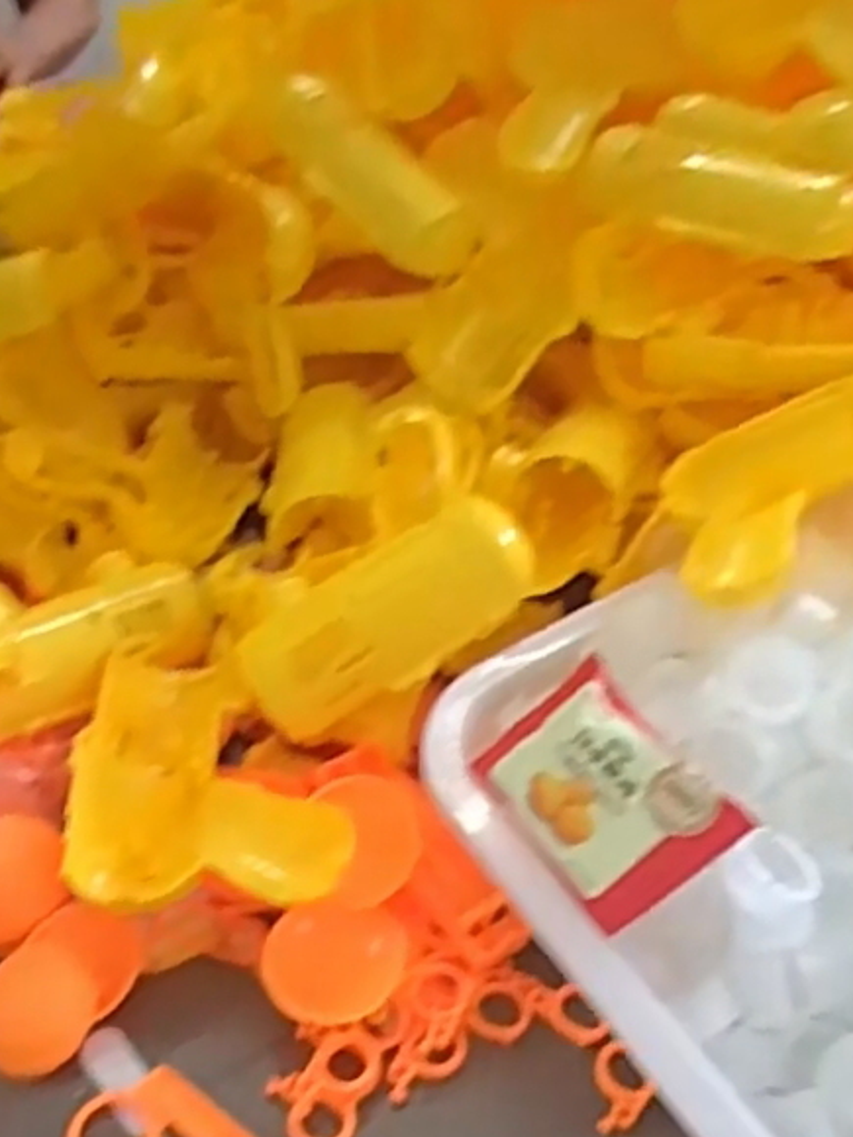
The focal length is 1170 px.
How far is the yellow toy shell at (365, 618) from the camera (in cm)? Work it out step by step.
Opposite edges: (257, 706), (526, 537)
Actual size ≈ 13.5 cm
Size in the image = √((526 − 257)² + (706 − 537)²) = 318 px
Distance from the camera = focal length × actual size / size in the image = 1170 × 13.5 / 318 = 49.7 cm
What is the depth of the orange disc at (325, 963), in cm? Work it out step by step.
Opposite edges: (258, 962), (410, 962)
Actual size ≈ 5.9 cm
Size in the image = 410 − 258 = 152 px
Distance from the camera = focal length × actual size / size in the image = 1170 × 5.9 / 152 = 45.4 cm
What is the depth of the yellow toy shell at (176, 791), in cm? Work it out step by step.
Opposite edges: (63, 839), (356, 839)
Actual size ≈ 12.6 cm
Size in the image = 356 − 63 = 293 px
Distance from the camera = focal length × actual size / size in the image = 1170 × 12.6 / 293 = 50.3 cm
